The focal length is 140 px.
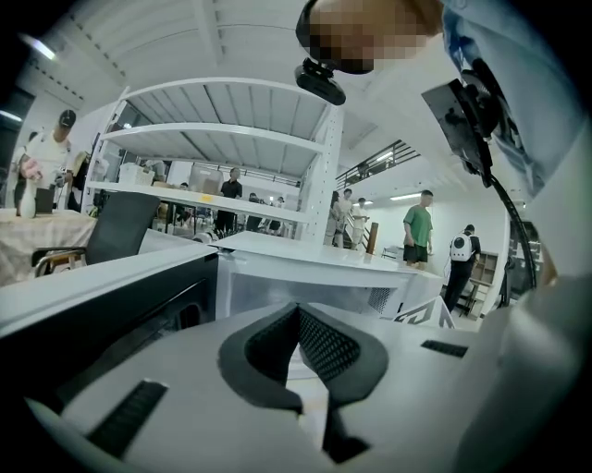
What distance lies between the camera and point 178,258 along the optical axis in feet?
0.276

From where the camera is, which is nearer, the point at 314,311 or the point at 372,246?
the point at 314,311

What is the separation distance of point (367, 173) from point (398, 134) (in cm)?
330.5

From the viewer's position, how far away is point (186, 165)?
156.08 inches

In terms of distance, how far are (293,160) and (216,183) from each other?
61.8cm

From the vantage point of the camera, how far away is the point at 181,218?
3629mm

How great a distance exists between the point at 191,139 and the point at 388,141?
15.701 feet

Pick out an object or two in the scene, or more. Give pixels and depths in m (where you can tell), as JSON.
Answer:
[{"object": "tall white metal shelf rack", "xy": [223, 139], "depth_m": 0.747}, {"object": "green shirt", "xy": [418, 226]}]

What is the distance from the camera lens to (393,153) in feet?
10.388

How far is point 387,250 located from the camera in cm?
394.7

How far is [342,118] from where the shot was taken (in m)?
1.133

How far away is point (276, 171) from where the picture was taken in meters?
1.231

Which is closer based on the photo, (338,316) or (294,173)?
(338,316)

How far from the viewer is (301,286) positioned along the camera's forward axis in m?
0.444

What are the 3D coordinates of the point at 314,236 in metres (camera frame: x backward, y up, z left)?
(-0.735, 0.002, -0.093)

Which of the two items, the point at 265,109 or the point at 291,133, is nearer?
the point at 265,109

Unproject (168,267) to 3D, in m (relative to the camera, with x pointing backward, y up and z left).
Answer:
(-0.068, -0.019, 0.080)

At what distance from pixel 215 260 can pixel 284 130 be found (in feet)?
4.754
